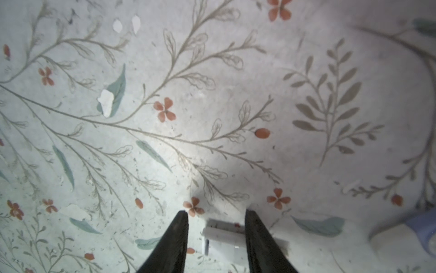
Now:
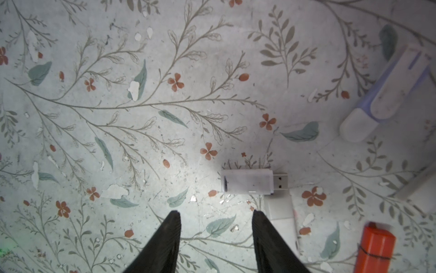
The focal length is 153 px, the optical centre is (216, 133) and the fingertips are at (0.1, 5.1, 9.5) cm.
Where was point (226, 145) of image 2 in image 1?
[218, 207]
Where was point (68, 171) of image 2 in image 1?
[19, 173]
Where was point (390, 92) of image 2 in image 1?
out of view
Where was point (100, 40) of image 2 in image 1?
[61, 15]
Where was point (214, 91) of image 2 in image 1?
[216, 138]
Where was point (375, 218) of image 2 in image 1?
out of view
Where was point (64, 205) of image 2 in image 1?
[16, 207]
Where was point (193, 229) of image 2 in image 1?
out of view
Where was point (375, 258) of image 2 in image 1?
out of view
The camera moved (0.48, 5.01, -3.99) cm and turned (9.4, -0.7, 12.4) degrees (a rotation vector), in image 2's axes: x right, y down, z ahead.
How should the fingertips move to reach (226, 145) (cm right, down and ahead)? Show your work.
Same point in image 1: (218, 207)
Lens distortion: small
Without the rotation = (218, 207) rotated by (-9.4, 0.7, -12.4) degrees = (241, 238)
Parallax in y = 238 - 145 = 93 px
Pixels from centre = 238 - 133 = 105 px
Depth = (focal length * move down - pixels from centre * move ahead) / parallax = (153 * 5.01 - 105 * (-3.99)) / 93 = (766.53 - (-418.95)) / 93 = 1185.48 / 93 = 12.7 cm
Right of the camera = (x - centre x) * depth / focal length = (226 - 216) * 12.7 / 153 = 0.8 cm
Down from the camera = (y - centre y) * depth / focal length = (145 - 133) * 12.7 / 153 = 1.0 cm
From the fingertips = (right, down, depth) - fingertips = (0.8, 1.0, 12.7) - (0.1, 5.1, 9.5) = (0.7, -4.1, 3.2) cm
If I closed now, would that point be between the fingertips? no
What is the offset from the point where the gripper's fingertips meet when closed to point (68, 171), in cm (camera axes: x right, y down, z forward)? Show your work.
Same point in image 1: (19, 173)
Lens distortion: small
Without the rotation = (19, 173) rotated by (-9.4, 0.7, -12.4) degrees = (25, 246)
Parallax in y = 246 - 171 = 75 px
Pixels from centre = 246 - 133 = 113 px
Depth = (focal length * move down - pixels from centre * move ahead) / parallax = (153 * 5.01 - 113 * (-3.99)) / 75 = (766.53 - (-450.87)) / 75 = 1217.4 / 75 = 16.2 cm
Right of the camera ≈ -15.8 cm
Down from the camera ≈ 3.7 cm
From the fingertips = (right, down, depth) - fingertips = (-15.8, 3.7, 16.2) - (0.1, 5.1, 9.5) = (-15.9, -1.4, 6.7) cm
If I closed now, would that point be between the fingertips? no
